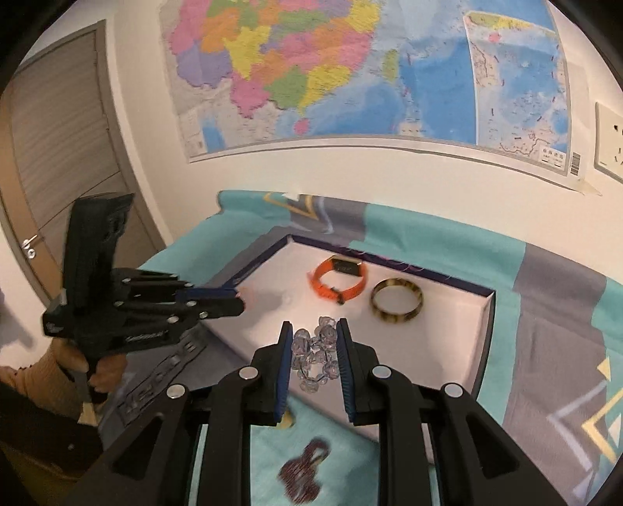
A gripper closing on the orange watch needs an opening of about 64 millimeters.
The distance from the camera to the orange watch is 305 millimeters.
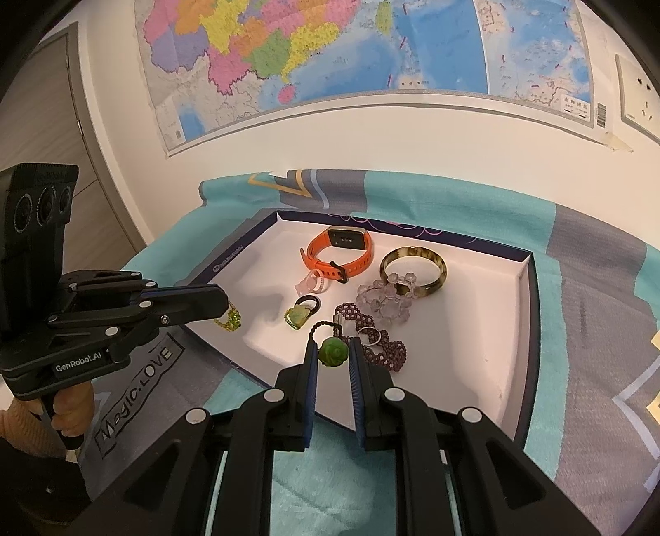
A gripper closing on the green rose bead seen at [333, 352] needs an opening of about 15 millimeters.
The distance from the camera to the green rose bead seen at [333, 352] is 123 millimeters.
